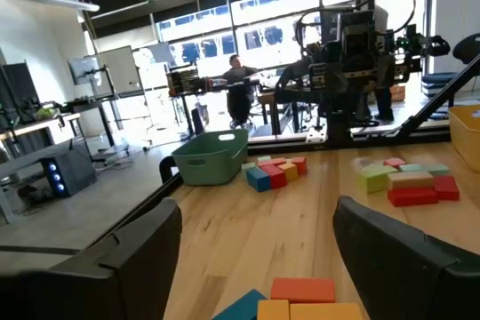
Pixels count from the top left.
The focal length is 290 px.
Should a rope on the red rectangular block at (x=445, y=183) be pulled leftwards to centre it in the frame?

yes

If the image were flipped so that left becomes right, which side of the small orange block at (x=301, y=290) would the red rectangular block at (x=445, y=183) be on, left or right?

left

From the camera's view, which way would the small orange block at (x=301, y=290) have to be slid to move it toward the gripper, right or left?

left

